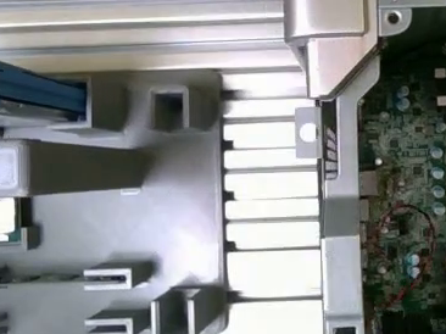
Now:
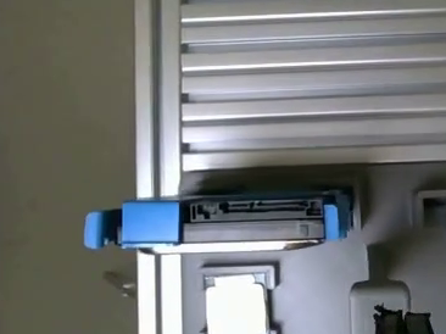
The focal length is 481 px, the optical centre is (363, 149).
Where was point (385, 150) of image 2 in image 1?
[148, 58]
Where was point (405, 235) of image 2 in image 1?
[162, 140]
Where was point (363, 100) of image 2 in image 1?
[129, 9]
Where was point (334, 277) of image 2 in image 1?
hidden
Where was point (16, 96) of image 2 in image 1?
out of view
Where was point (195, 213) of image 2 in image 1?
out of view
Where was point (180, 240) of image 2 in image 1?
out of view
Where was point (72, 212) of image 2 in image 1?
out of view
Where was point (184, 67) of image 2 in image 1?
out of view
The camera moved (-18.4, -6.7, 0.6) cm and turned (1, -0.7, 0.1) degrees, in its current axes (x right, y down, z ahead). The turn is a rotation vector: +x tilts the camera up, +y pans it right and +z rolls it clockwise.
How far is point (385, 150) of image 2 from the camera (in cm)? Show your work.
Same point in image 1: (148, 58)
Lens distortion: small
Without the rotation = (148, 58) rotated by (-1, 0.7, -0.1) degrees = (156, 67)
Parallax in x = 156 - 385 = -229 px
Pixels from centre = 156 - 363 = -207 px
Depth = (focal length × move right - pixels from centre × move ahead) / parallax = (481 × (-18.4) - (-207) × 0.6) / (-229) = (-8850.4 - (-124.2)) / (-229) = -8726.2 / (-229) = 38.1 cm
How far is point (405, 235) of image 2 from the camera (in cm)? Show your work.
Same point in image 1: (162, 140)
Lens distortion: small
Without the rotation = (162, 140) rotated by (-1, 0.7, -0.1) degrees = (169, 149)
Parallax in x = 169 - 405 = -236 px
Pixels from centre = 169 - 363 = -194 px
Depth = (focal length × move right - pixels from centre × move ahead) / parallax = (481 × (-18.4) - (-194) × 0.6) / (-236) = (-8850.4 - (-116.4)) / (-236) = -8734 / (-236) = 37.0 cm
